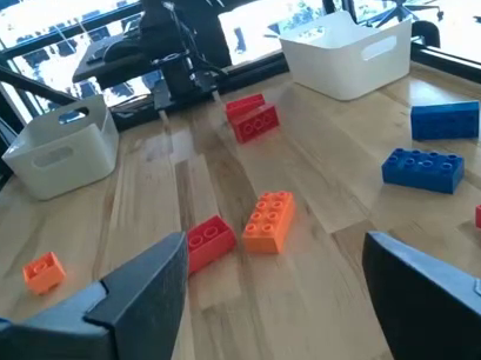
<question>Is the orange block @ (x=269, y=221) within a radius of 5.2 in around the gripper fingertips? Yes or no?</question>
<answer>no</answer>
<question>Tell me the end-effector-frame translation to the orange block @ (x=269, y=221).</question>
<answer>right 0.5 in, down 3.9 in, forward 8.5 in</answer>
